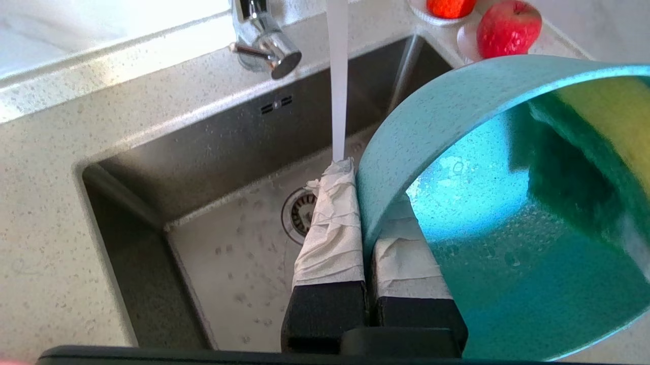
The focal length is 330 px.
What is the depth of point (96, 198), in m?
0.38
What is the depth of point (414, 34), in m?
0.50
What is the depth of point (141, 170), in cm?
42.9
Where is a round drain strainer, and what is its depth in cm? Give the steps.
Location: (299, 213)
Edge pixels: (291, 239), (302, 187)
Apparent span = sqrt((302 - 291)^2 + (239 - 187)^2) = 53 px
Real span ≈ 10.0 cm
Distance = focal length * real span / apparent span = 330 * 10.0 / 53 = 62.3 cm
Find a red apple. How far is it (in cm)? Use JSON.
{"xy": [508, 27], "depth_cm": 42.2}
